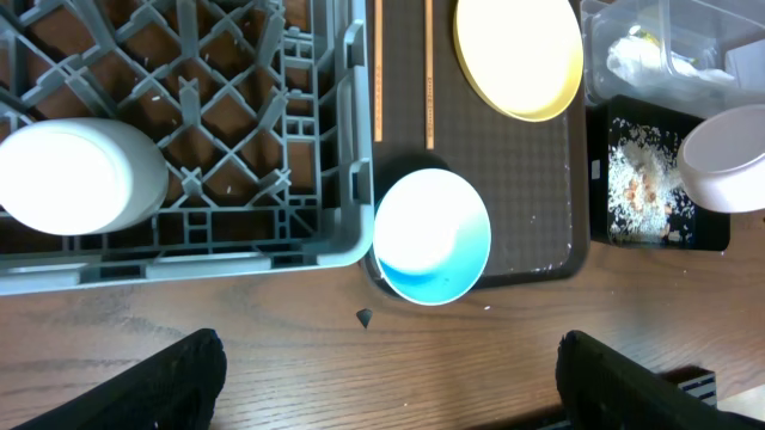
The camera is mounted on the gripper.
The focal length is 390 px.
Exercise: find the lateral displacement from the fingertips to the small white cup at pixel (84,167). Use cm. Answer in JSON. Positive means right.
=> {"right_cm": -15.0}
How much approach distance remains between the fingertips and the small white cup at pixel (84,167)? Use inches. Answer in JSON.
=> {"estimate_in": 4.4}
